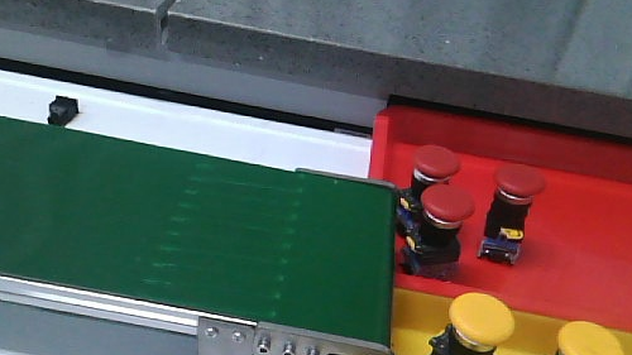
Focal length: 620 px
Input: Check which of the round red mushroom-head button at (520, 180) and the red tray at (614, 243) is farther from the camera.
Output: The red tray.
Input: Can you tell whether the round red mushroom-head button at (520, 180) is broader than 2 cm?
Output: Yes.
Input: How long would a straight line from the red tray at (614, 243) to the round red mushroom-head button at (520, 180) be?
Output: Around 14 cm.
